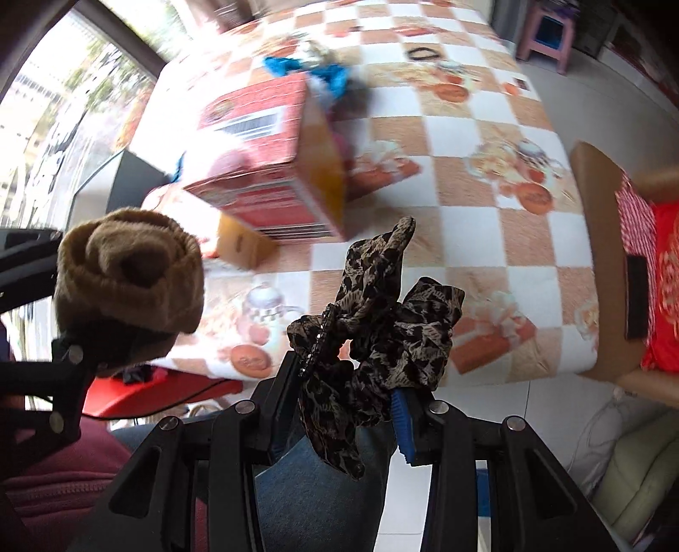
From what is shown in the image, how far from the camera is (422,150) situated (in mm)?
251

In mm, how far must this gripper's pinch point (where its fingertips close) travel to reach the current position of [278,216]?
123

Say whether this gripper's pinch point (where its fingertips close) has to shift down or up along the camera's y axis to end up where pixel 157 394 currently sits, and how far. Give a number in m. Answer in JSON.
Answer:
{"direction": "down", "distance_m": 0.216}

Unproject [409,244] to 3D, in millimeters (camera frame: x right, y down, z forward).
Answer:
(65, -44, 246)

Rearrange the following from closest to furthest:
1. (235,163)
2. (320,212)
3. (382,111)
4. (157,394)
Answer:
(235,163)
(320,212)
(382,111)
(157,394)

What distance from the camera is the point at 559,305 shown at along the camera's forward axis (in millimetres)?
201

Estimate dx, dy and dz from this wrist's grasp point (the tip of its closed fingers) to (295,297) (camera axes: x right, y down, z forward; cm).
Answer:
(-4.9, -2.9, 13.3)

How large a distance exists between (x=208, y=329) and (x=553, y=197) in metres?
0.434

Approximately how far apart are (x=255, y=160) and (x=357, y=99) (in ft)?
0.808

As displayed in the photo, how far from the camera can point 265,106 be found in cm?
12.0

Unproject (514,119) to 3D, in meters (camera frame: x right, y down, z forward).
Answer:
(0.222, -0.220, 0.227)

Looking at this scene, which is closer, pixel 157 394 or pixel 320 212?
pixel 320 212

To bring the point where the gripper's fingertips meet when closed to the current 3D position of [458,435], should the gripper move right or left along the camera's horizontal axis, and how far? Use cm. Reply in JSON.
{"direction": "right", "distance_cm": 3.1}

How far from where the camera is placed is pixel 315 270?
262 mm

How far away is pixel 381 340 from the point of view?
0.098 m

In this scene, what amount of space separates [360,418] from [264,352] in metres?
0.191

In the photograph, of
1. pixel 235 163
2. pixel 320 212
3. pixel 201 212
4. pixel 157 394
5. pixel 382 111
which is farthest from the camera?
pixel 157 394

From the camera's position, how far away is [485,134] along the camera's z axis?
236 mm

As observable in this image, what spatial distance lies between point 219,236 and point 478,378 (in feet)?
0.911

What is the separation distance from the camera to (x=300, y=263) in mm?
266

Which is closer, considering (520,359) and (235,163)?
(235,163)

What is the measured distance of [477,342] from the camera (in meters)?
0.218

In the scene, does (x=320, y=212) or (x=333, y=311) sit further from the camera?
(x=320, y=212)

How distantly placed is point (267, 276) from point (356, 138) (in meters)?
0.188

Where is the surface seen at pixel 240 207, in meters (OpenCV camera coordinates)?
(-0.072, -0.059, 0.169)

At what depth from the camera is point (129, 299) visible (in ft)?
0.197

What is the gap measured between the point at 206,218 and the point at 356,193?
154 mm
